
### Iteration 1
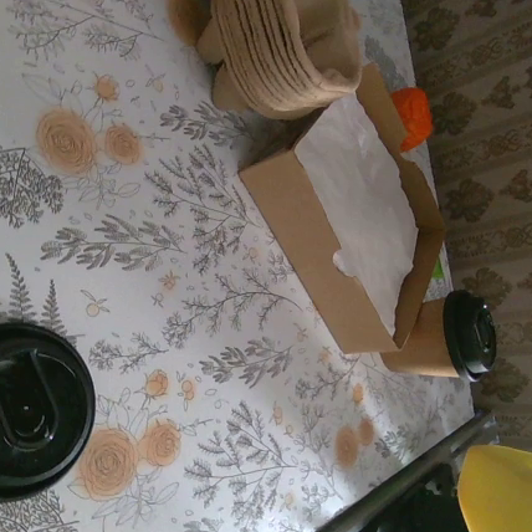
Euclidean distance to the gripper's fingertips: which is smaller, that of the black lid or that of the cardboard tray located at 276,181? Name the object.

the black lid


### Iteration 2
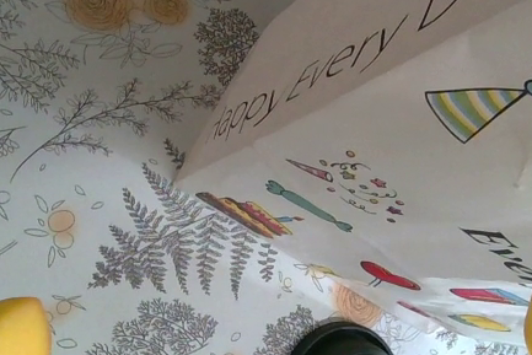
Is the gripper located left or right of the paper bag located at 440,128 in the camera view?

left


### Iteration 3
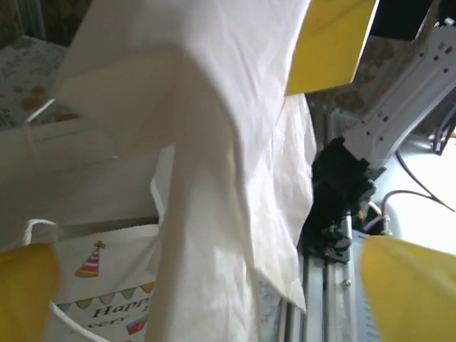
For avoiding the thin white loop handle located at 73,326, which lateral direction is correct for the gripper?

right

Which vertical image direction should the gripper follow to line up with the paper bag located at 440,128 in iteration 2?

up

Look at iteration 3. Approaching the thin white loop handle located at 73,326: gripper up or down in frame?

down

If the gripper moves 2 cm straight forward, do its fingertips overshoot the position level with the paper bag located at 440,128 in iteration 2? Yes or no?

no

